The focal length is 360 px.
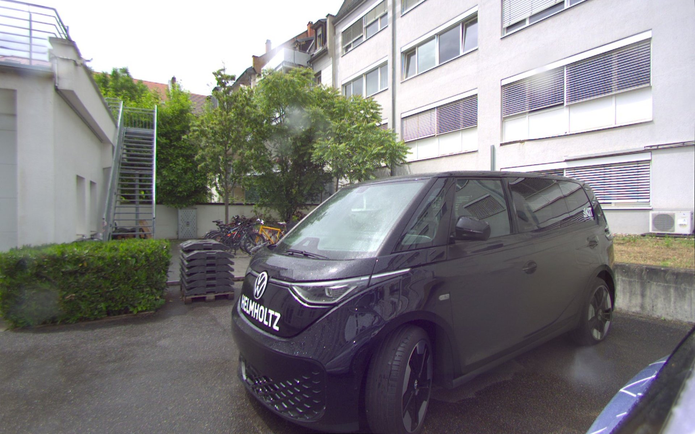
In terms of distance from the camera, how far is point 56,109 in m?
6.64

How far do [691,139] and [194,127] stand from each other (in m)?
14.7

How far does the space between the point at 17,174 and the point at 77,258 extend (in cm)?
273

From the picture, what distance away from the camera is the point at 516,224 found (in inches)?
122

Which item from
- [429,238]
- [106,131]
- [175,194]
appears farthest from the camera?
[175,194]

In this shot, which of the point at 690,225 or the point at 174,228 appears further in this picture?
the point at 174,228

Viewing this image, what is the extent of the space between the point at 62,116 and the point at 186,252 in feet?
12.0

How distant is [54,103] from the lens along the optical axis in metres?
6.47

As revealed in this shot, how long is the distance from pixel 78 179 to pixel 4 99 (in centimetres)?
269

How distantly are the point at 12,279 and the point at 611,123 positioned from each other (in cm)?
1346

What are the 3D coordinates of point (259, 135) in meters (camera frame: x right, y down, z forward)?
(-3.43, -3.06, 14.74)

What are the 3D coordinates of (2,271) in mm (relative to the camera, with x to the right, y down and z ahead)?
(-4390, 724, 4637)

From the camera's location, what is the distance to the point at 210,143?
1341cm

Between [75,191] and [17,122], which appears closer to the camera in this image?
[17,122]

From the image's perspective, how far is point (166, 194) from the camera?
1709cm

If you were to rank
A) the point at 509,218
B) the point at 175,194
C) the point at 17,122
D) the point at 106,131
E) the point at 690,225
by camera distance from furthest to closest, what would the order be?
the point at 175,194 > the point at 106,131 > the point at 690,225 > the point at 17,122 > the point at 509,218

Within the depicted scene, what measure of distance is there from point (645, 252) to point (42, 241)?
34.2 ft

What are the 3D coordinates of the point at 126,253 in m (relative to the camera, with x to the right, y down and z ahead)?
(-3.16, 0.57, 5.25)

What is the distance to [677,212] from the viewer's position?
28.2 ft

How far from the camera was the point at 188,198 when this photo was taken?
17624 millimetres

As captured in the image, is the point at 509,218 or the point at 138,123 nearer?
the point at 509,218

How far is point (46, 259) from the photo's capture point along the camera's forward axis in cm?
479

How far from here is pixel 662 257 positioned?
5600 mm
